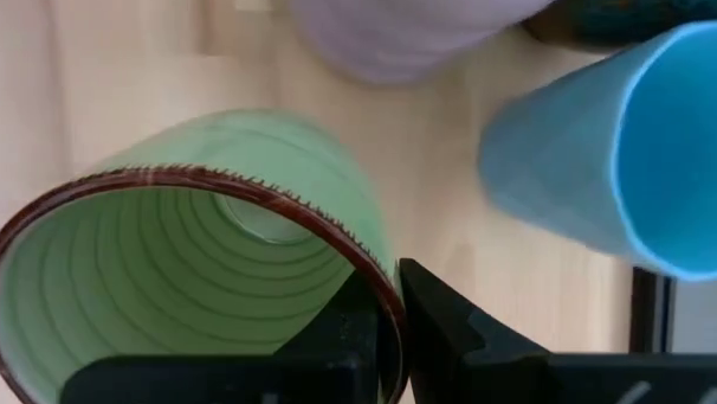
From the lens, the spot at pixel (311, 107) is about 8 in away.
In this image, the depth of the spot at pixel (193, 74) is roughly 9 in.
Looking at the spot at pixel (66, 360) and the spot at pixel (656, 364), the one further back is the spot at pixel (66, 360).
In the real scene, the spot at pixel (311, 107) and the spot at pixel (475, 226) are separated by 5 in, point to point.
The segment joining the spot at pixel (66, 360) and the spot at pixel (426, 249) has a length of 7 in.
